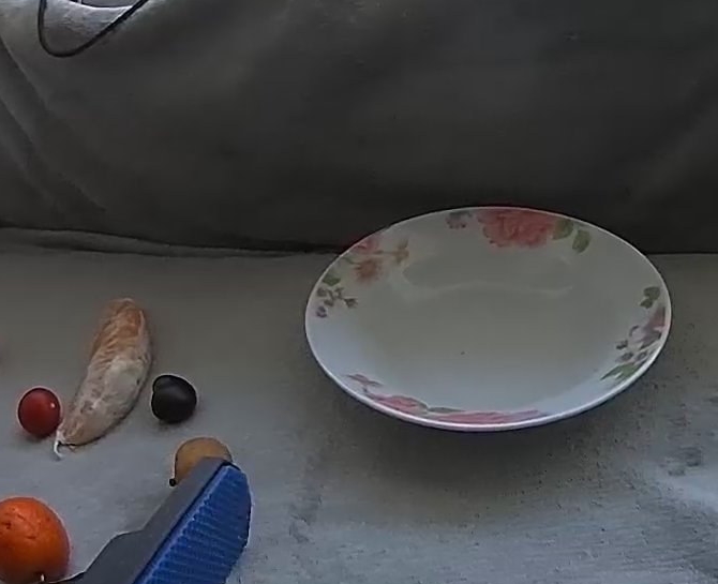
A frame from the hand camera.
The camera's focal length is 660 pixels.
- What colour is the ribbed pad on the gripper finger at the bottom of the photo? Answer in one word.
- Blue
- How far away from the viewer does the spot at pixel (663, 250) sit?
- 15.2 inches
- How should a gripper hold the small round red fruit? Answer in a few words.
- Gently, to avoid crushing it
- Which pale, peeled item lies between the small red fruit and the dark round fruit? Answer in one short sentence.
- A peeled citrus segment lies between them.
